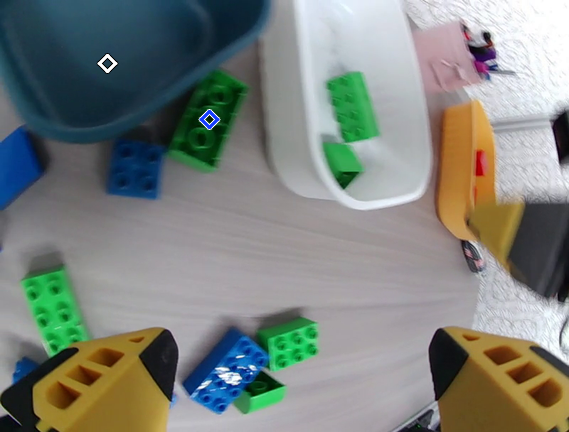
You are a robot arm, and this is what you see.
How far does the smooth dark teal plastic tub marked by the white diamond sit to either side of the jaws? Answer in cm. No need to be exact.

Left: 12cm

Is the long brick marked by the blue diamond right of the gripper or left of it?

Left

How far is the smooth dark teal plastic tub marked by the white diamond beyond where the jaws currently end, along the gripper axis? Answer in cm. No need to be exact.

12cm

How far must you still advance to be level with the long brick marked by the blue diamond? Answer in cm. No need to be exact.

13cm

